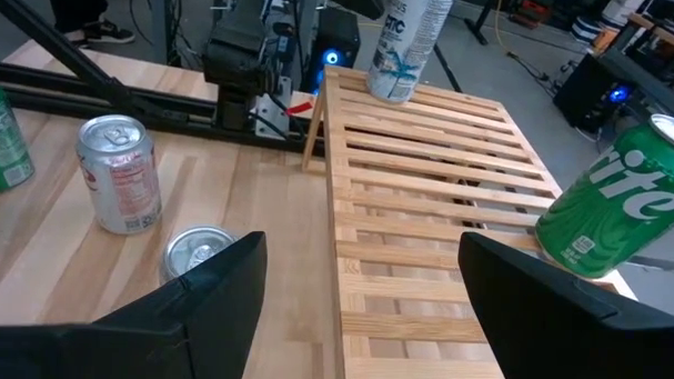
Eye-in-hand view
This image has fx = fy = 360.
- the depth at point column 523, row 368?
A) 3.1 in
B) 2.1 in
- A
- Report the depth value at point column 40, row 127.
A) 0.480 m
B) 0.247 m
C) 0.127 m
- A
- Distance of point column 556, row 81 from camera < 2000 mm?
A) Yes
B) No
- B
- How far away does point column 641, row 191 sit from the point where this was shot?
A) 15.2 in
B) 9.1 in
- B
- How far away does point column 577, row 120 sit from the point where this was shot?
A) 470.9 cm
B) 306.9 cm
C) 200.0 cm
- B
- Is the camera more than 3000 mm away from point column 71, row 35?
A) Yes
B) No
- B
